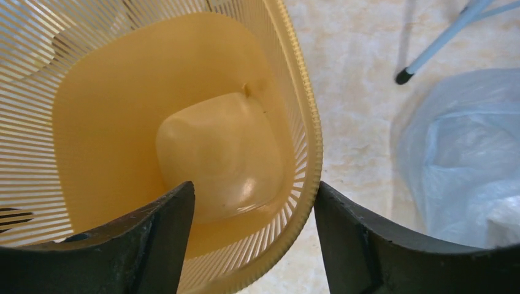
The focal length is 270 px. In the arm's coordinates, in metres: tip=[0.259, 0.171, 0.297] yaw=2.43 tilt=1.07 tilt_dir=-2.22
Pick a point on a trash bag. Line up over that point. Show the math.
Trash bag: pixel (459, 141)
Going straight down, the gripper lands at: (276, 196)
Offset right in the image ≈ 0.234 m
Offset up in the image ≈ 0.066 m
Image right, in the arm's axes = (cos(yaw), sin(yaw)) = (cos(2.43), sin(2.43)) = (-0.757, 0.653)
Image up, in the arm's axes = (-sin(yaw), cos(yaw)) = (-0.653, -0.757)
Move = offset right × image right + offset up × image up = 0.234 × (-0.757, 0.653) + 0.066 × (-0.653, -0.757) = (-0.220, 0.103) m
New position = tip + move = (0.259, 0.171) + (-0.220, 0.103) = (0.039, 0.274) m
Distance to move = √((-0.220)² + 0.103²) = 0.243 m
Lined up before the move (within 0.02 m)? 0.243 ≥ 0.02, so no
